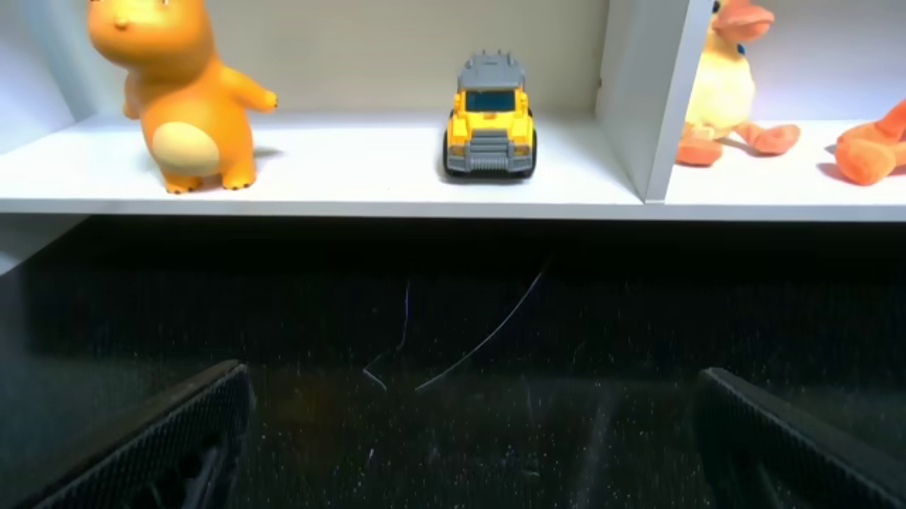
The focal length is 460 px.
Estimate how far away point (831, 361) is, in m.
0.299
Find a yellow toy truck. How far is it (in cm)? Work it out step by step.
Pixel: (489, 135)
Opposite edges: (450, 114), (531, 114)
Size in the image = 531 - 450 = 81 px
Real size ≈ 5.4 cm
Distance from the camera = focal length · real size / size in the image = 460 · 5.4 / 81 = 30.7 cm
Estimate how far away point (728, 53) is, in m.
0.331
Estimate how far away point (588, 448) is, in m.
0.252
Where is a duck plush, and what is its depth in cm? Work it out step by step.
Pixel: (872, 142)
Opposite edges: (866, 124), (892, 171)
Size in the image = √((892 - 866)² + (171 - 124)²) = 54 px
Real size ≈ 3.4 cm
Distance from the camera = focal length · real size / size in the image = 460 · 3.4 / 54 = 29.0 cm
